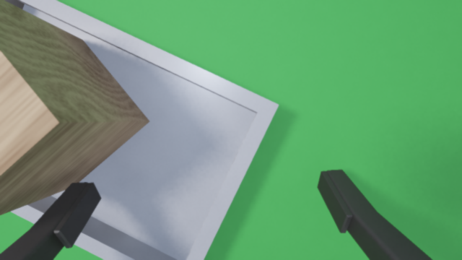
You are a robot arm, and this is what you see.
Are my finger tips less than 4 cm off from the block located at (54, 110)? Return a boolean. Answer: false
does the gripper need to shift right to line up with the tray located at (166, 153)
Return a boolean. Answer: false
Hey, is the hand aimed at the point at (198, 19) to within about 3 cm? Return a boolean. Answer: false
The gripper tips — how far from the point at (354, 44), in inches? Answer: roughly 4 in
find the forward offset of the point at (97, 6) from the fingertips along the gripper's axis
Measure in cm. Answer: roughly 6 cm
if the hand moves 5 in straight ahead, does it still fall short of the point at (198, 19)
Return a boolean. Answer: false
